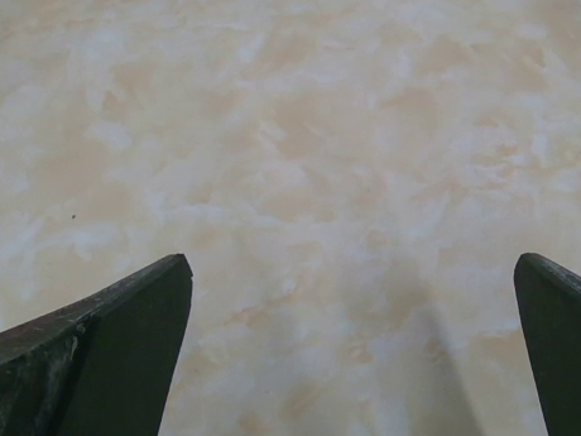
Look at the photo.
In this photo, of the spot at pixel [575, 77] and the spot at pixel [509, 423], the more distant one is the spot at pixel [575, 77].
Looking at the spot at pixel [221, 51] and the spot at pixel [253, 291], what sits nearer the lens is the spot at pixel [253, 291].
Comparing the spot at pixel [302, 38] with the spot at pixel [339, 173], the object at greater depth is the spot at pixel [302, 38].
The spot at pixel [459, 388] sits 19.9 cm from the camera.
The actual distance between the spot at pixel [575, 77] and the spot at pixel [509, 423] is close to 18.0 cm.
